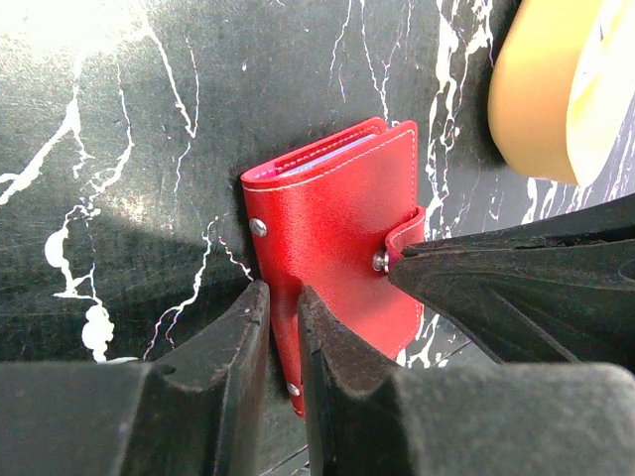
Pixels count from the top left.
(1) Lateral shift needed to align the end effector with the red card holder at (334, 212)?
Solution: 0.7 in right.
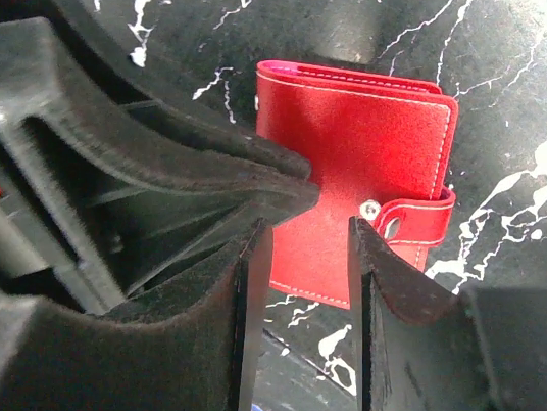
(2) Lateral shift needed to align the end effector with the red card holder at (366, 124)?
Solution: 0.9 in right.
